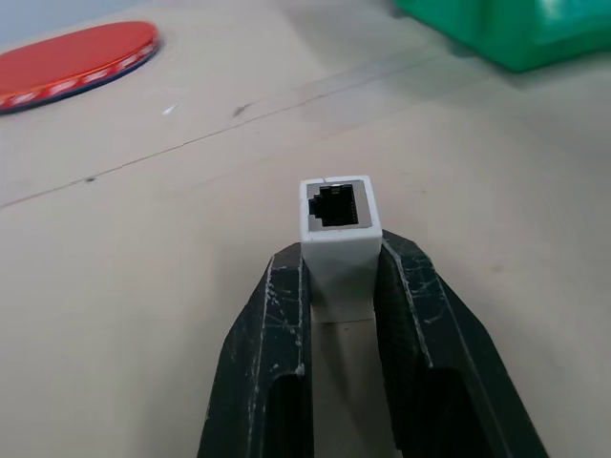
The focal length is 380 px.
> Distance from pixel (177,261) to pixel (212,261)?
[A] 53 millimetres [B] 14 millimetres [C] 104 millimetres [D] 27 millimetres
[B]
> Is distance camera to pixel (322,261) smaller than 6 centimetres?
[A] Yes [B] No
[B]
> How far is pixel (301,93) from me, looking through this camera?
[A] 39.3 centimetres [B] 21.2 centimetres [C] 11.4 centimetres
[B]
